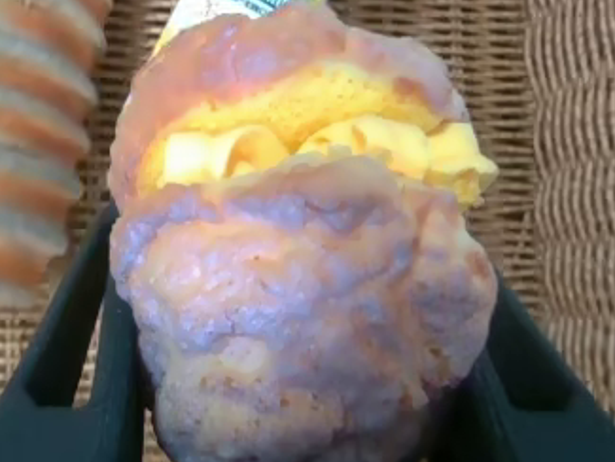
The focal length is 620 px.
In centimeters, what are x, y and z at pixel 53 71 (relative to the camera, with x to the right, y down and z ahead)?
(-7.1, -4.5, 16.4)

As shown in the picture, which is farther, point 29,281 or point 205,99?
point 29,281

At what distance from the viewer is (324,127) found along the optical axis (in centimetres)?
8.8

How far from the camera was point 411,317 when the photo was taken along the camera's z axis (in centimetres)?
8.1

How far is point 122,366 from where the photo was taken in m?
0.081

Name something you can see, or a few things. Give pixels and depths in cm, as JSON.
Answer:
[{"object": "bumpy bun", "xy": [298, 302], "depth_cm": 7.4}]

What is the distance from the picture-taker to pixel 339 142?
8.7 centimetres

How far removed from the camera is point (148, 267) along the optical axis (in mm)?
81

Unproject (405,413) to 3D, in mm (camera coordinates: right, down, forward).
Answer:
(12, 24, 81)

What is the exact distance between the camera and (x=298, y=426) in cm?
7.6

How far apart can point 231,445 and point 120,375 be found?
0.018m

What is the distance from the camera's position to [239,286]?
75 mm

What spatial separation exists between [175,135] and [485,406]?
0.182 feet

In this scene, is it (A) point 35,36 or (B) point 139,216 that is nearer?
(B) point 139,216

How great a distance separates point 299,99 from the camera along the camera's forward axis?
0.286 feet

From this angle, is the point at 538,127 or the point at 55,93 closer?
the point at 55,93

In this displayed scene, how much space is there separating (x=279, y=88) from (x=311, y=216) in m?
0.021
